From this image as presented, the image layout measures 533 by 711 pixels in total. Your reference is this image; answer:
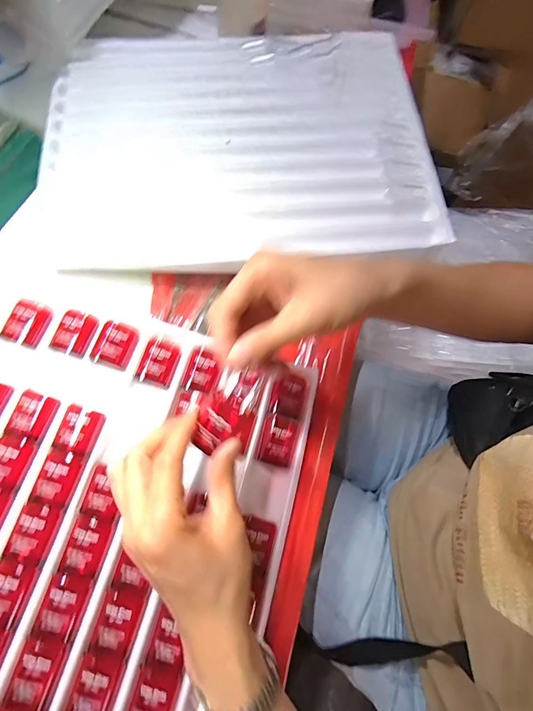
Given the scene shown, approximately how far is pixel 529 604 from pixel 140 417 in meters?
0.326

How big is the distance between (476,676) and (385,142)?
458 mm

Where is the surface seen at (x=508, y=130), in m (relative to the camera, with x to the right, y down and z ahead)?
(0.580, -0.540, 0.863)

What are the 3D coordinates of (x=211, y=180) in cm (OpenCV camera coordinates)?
(-5.7, -18.4, 37.7)

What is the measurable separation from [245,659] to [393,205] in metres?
0.379

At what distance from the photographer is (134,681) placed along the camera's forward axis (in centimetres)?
25.7

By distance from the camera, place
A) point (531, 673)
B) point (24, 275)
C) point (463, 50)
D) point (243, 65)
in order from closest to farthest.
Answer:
point (531, 673) < point (24, 275) < point (243, 65) < point (463, 50)

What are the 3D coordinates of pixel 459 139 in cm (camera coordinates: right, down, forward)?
(61.0, -68.5, 114.0)

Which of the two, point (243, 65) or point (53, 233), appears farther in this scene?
point (243, 65)

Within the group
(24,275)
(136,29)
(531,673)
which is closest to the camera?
(531,673)

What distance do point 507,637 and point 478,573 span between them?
4.0cm

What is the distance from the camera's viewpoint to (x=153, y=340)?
1.111 feet

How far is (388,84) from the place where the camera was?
407mm

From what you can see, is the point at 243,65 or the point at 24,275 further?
the point at 243,65

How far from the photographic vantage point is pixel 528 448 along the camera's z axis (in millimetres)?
269

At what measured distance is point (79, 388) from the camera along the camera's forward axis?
0.326 metres

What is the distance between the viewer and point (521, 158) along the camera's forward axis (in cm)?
85.4

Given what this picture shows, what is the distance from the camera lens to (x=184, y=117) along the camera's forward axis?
0.388m

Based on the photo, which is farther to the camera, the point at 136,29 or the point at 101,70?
the point at 136,29

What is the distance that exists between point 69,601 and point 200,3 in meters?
0.714

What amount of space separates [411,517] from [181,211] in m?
0.378

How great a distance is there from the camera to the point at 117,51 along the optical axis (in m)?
0.416

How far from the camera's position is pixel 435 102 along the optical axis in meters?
1.048
